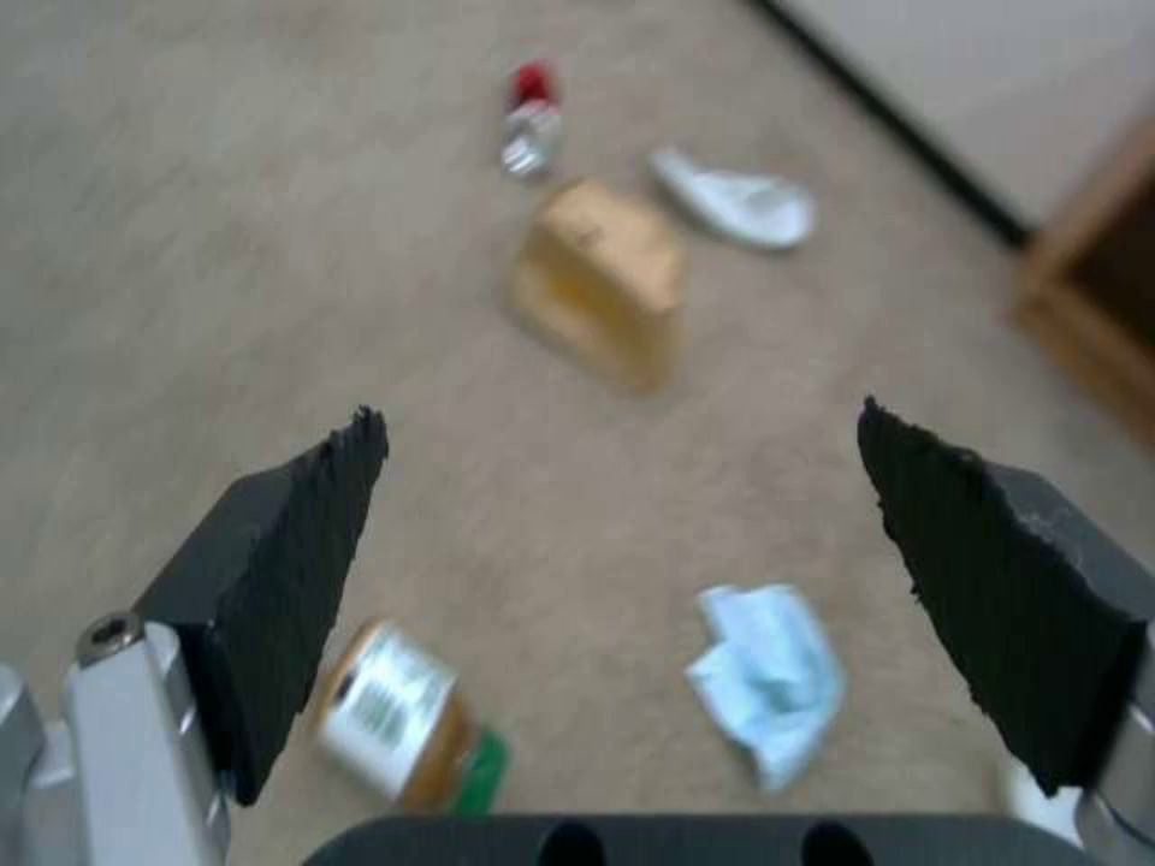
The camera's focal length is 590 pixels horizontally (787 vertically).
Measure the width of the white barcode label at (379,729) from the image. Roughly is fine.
approx. 4 cm
